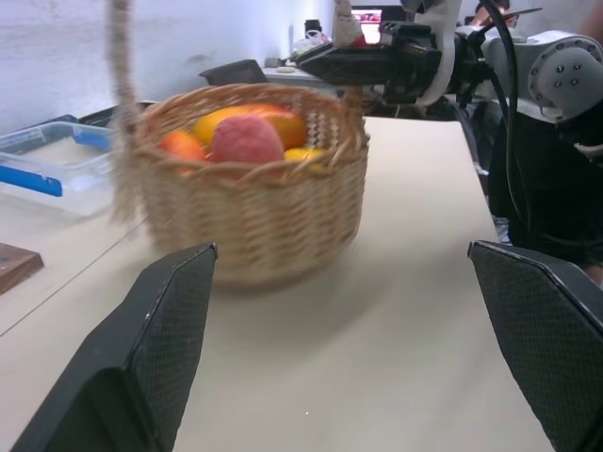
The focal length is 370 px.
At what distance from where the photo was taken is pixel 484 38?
0.291m

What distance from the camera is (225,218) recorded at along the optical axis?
24.0cm

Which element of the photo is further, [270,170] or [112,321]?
[270,170]

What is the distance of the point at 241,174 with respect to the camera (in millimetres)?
228

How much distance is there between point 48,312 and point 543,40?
437 millimetres

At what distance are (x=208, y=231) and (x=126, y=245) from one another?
0.543ft

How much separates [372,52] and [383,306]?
0.190m

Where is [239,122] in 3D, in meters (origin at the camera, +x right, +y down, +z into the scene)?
(-0.048, -0.082, 0.288)

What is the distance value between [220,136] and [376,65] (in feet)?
0.413

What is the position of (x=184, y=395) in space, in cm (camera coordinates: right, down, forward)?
(-2.4, 3.4, 7.4)

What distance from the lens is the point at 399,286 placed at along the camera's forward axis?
31.6 centimetres

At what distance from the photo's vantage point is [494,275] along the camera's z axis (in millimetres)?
90

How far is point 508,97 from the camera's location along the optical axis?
0.297 meters

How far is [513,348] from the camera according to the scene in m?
0.080

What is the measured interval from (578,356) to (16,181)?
1.885ft

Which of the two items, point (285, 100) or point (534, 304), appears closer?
point (534, 304)

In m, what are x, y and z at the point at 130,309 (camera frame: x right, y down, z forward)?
(-0.030, 0.014, 0.065)

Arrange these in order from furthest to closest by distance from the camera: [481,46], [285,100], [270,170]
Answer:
[285,100] > [481,46] > [270,170]

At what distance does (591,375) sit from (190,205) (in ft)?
0.716

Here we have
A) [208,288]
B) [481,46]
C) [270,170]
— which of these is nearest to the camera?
[208,288]

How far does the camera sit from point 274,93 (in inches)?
15.49

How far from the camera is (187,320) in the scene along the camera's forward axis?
0.255 ft

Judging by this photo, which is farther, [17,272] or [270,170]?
[17,272]
